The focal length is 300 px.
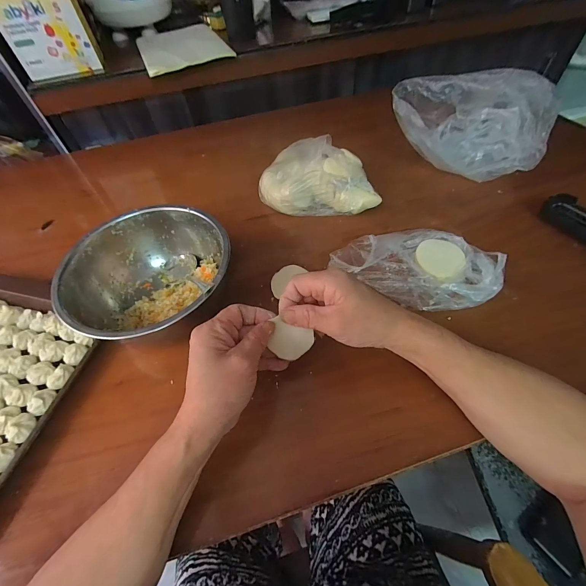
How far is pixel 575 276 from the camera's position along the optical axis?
0.403 m

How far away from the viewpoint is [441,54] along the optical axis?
2.898ft

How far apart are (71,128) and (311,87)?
58.6 cm

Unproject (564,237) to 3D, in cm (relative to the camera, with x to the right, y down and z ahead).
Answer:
(38.7, -7.9, 43.3)

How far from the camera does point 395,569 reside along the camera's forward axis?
41.8 cm

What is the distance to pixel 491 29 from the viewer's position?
864 mm

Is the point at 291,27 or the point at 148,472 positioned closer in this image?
the point at 148,472

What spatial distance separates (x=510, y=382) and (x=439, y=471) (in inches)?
36.66

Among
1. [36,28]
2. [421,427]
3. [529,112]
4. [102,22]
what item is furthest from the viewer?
[102,22]

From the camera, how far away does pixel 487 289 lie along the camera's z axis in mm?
358

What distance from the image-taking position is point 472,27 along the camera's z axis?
2.777ft

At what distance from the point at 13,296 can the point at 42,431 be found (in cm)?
20.4

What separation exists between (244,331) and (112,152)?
753mm

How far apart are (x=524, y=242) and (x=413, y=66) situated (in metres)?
0.732

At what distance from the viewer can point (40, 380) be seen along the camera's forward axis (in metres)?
0.334

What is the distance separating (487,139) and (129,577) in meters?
0.711

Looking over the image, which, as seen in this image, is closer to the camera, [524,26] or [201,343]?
[201,343]

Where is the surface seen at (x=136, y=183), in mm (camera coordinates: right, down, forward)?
(-441, -308, 854)

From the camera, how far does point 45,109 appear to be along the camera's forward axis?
65.9 centimetres

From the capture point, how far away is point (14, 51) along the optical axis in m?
0.598

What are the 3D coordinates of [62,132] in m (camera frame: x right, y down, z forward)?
(-0.536, -0.372, 0.706)

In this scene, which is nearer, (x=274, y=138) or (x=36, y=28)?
(x=36, y=28)

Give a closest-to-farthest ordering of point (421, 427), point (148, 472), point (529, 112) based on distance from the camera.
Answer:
point (148, 472) → point (421, 427) → point (529, 112)
